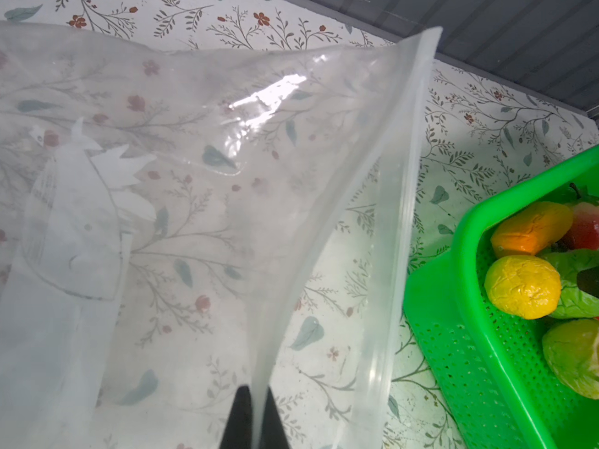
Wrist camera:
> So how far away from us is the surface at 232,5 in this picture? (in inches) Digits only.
13.0
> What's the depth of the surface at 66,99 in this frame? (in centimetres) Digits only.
21.6
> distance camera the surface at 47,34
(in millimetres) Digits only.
223
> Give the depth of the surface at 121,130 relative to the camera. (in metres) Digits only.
0.227
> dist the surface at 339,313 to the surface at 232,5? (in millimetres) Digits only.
320
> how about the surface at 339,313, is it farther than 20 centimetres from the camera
yes
